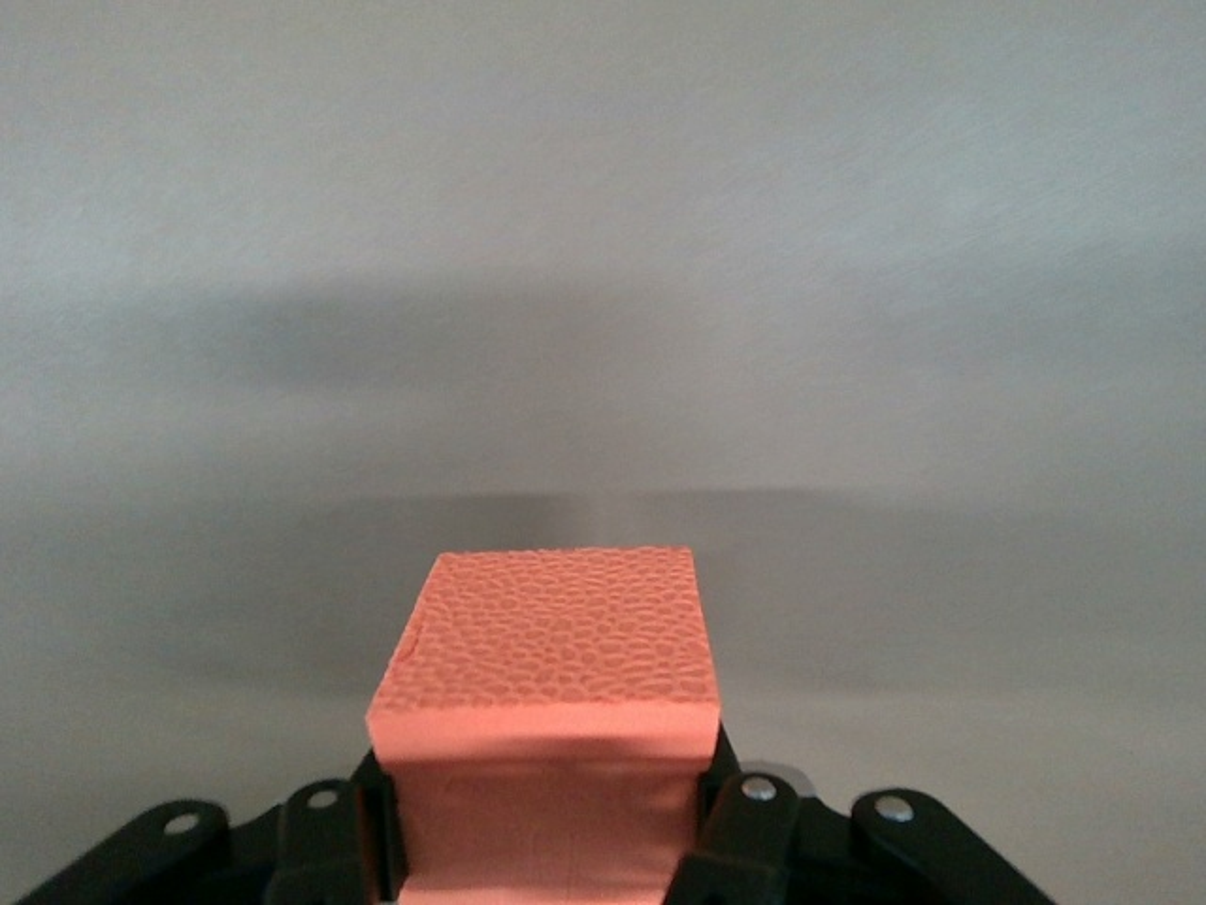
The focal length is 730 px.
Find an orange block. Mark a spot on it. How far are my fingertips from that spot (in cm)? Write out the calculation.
Where the fingertips would meet: at (559, 721), depth ≈ 16.4 cm
Orange block: at (547, 707), depth ≈ 11.6 cm
Forward = object depth - fingertip depth = 11.6 - 16.4 = -4.8 cm
Right of the fingertips ≈ 0.1 cm
Down from the fingertips ≈ -2.0 cm
Distance = √(forward² + right² + down²) = √((-4.8)² + 0.1² + (-2.0)²) = 5.2 cm
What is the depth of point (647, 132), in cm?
21.9
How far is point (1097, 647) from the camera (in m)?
0.25
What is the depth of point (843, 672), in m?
0.26
